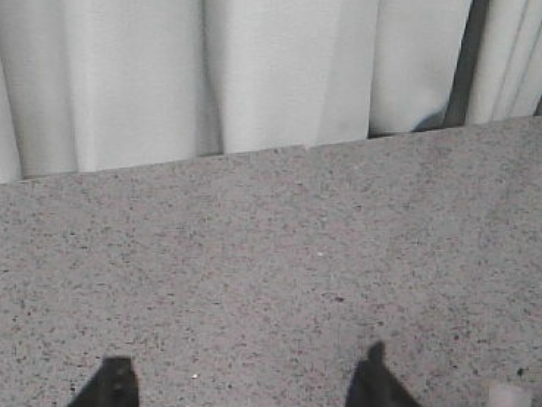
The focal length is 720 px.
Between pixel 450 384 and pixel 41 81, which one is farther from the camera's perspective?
pixel 41 81

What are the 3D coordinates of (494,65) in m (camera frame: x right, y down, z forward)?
(0.194, -0.120, 0.640)

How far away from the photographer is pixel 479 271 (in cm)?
49.7

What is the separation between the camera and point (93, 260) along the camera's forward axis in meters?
0.451

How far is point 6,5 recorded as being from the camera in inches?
17.41

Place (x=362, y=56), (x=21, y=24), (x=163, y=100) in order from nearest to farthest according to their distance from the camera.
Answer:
(x=21, y=24)
(x=163, y=100)
(x=362, y=56)

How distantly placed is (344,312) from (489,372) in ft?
0.295

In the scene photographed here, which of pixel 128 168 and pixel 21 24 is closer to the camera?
pixel 21 24

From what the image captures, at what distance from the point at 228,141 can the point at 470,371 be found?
252mm

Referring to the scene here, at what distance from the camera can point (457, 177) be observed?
22.87 inches

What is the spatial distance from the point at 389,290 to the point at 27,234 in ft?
0.774

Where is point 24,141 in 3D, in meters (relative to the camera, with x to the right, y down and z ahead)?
(-0.174, -0.044, 0.507)

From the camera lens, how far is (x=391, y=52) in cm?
60.9

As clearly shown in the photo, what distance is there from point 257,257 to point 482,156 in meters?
0.239

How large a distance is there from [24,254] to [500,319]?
300mm

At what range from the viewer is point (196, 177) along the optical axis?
0.533 m

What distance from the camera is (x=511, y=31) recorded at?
619mm

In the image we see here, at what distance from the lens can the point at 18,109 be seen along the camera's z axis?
1.611ft

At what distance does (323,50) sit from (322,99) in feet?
0.141

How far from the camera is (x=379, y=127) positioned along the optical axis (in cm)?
65.3

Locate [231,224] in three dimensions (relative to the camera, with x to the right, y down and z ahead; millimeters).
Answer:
(-27, 14, 498)

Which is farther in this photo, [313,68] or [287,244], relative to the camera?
[313,68]

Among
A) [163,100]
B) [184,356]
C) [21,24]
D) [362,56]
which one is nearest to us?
[184,356]
